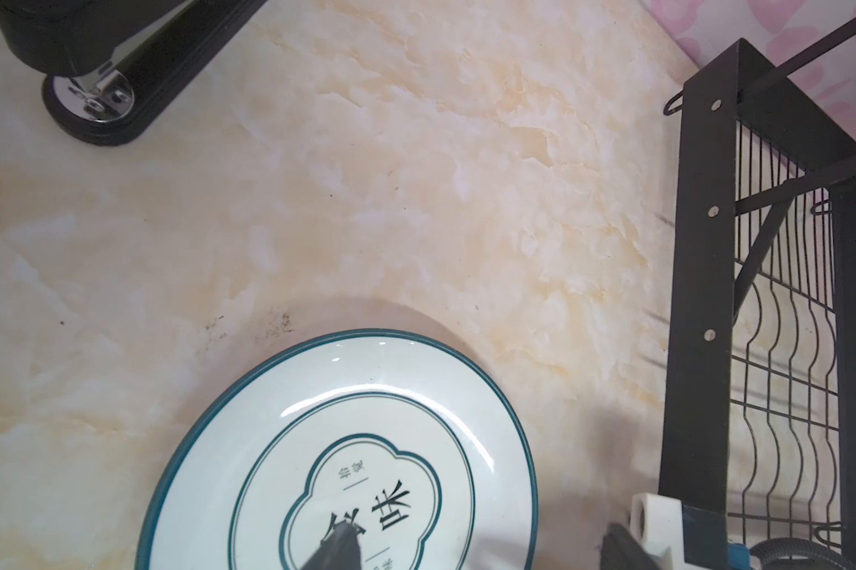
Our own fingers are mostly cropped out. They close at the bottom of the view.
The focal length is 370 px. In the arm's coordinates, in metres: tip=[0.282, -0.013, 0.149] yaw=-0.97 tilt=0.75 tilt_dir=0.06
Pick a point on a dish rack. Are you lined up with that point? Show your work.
Dish rack: pixel (785, 366)
Going straight down, the gripper lands at: (370, 463)
Offset right in the image ≈ 0.415 m
Offset up in the image ≈ 0.064 m
Image right, in the arm's axes = (cos(yaw), sin(yaw)) = (cos(-0.97), sin(-0.97)) = (0.565, -0.825)
Image up, in the arm's axes = (-sin(yaw), cos(yaw)) = (0.825, 0.565)
Move = offset right × image right + offset up × image up = 0.415 × (0.565, -0.825) + 0.064 × (0.825, 0.565) = (0.287, -0.306) m
Target = tip + move = (0.282, -0.013) + (0.287, -0.306) = (0.569, -0.319) m
Distance to move = √(0.287² + (-0.306)²) = 0.420 m
Lined up (within 0.02 m)? 0.420 ≥ 0.02, so no
